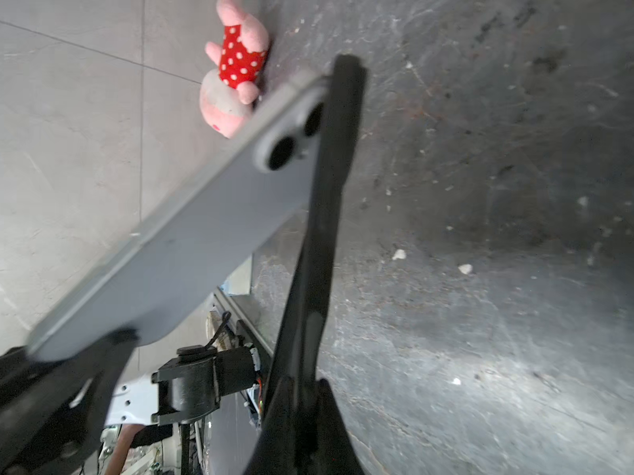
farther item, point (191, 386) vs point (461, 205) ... point (191, 386)
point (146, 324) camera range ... 136mm
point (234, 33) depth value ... 402mm
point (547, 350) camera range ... 144mm
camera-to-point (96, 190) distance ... 534mm
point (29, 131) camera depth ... 465mm
